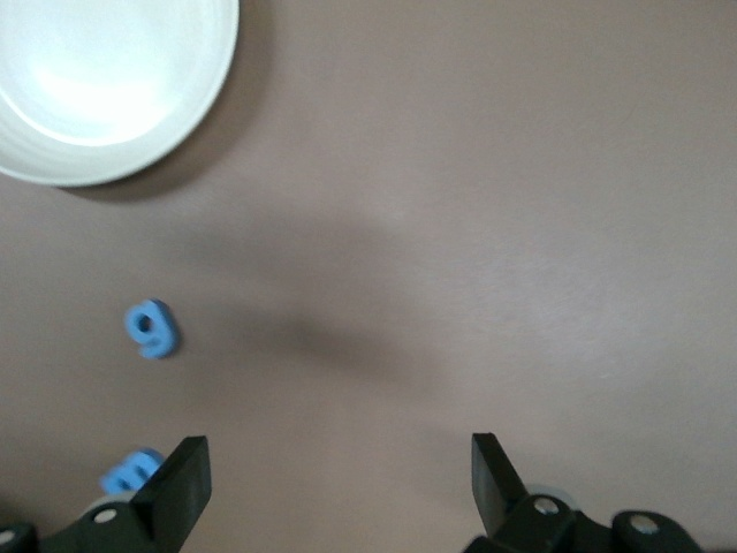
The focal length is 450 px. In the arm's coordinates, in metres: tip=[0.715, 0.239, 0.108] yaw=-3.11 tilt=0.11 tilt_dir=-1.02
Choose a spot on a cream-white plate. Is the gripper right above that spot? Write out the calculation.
Cream-white plate: pixel (108, 81)
Where the gripper would land: (362, 371)
Gap right in the image: about -0.152 m
Gap up in the image: about 0.180 m
Image right, in the arm's axes = (cos(yaw), sin(yaw)) = (cos(-3.11), sin(-3.11)) = (-1.000, -0.032)
Image up, in the arm's axes = (-sin(yaw), cos(yaw)) = (0.032, -1.000)
Move = gap right * image right + gap up * image up = -0.152 * (-1.000, -0.032) + 0.180 * (0.032, -1.000) = (0.158, -0.175) m
New position = tip + move = (0.715, 0.239) + (0.158, -0.175) = (0.873, 0.064) m
Distance to move = sqrt(0.158^2 + (-0.175)^2) = 0.236 m
Lined up (within 0.02 m)? 0.236 >= 0.02, so no
